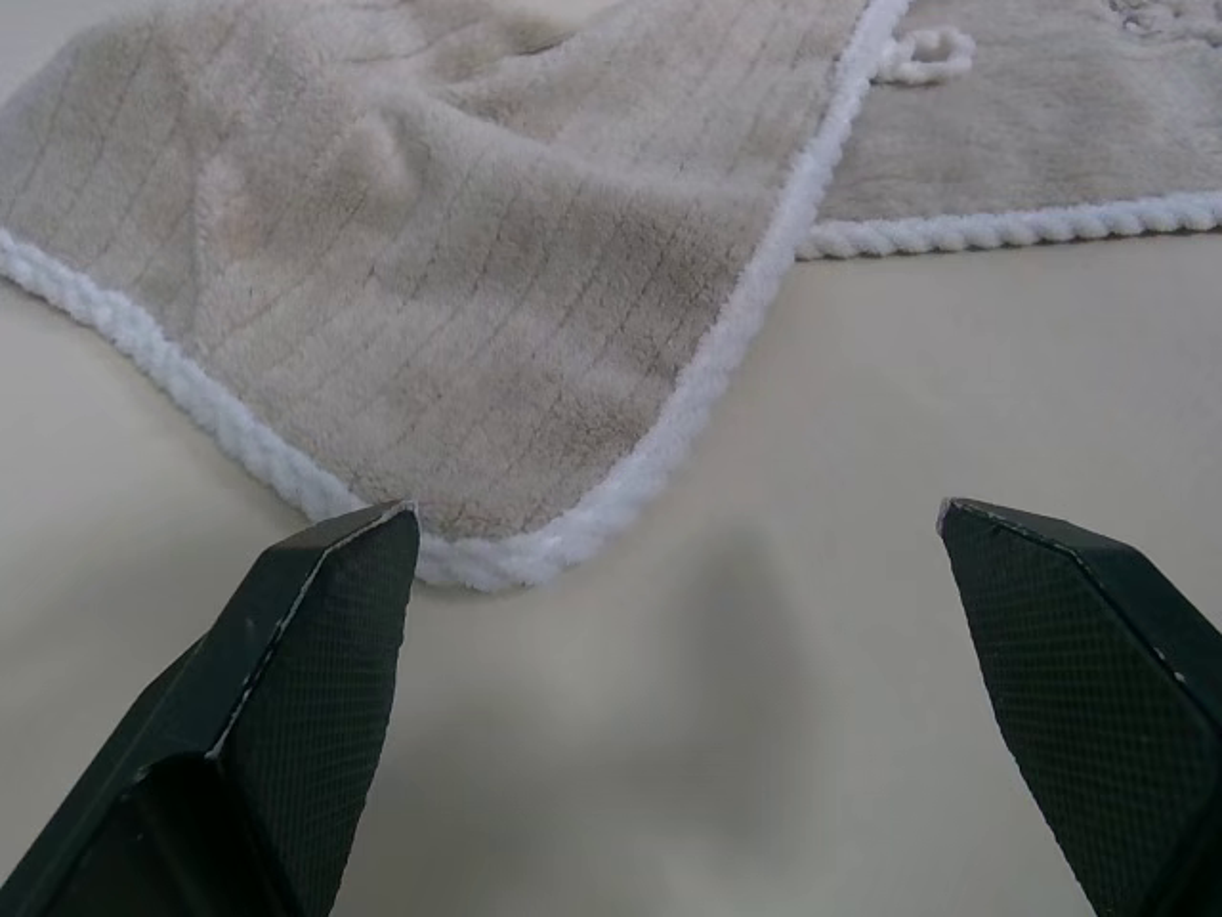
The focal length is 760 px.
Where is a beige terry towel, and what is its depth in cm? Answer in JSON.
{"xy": [447, 253], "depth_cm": 15.8}
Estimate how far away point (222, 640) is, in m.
0.064
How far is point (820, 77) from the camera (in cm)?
21.5
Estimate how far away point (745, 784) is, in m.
0.117
